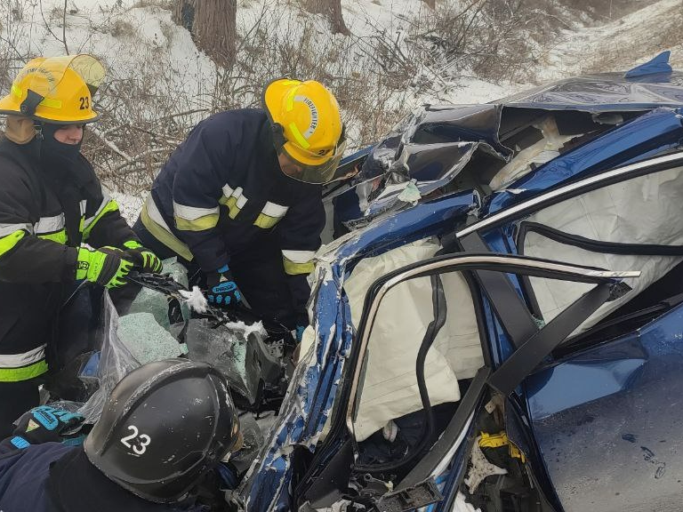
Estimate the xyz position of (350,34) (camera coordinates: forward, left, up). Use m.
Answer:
(9.00, -0.12, 3.33)

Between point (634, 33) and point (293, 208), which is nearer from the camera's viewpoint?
point (293, 208)

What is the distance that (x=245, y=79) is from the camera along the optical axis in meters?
6.58

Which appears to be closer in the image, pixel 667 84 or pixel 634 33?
pixel 667 84

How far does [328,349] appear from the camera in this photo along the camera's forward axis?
1.84 meters

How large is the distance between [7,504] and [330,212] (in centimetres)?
231

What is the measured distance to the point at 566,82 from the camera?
9.47ft

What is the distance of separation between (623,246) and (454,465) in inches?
41.5

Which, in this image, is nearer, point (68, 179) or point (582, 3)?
point (68, 179)

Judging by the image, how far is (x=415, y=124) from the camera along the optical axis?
291cm

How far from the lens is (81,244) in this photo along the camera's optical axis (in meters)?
2.62

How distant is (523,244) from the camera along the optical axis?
2074mm

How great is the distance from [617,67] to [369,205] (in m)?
9.12

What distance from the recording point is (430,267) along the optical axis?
70.9 inches

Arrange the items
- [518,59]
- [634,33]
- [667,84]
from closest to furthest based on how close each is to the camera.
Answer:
[667,84] < [518,59] < [634,33]

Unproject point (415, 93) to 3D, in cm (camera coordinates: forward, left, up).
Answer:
(813, -97, 217)

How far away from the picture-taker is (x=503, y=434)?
199 centimetres

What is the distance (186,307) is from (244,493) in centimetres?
109

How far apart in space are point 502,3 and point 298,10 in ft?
18.0

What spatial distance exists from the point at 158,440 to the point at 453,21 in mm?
9880

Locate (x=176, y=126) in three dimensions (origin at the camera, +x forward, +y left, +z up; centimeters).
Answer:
(592, 169, 132)

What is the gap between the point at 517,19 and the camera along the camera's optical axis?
11085 mm

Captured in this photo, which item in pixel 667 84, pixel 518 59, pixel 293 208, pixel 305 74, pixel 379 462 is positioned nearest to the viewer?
pixel 379 462
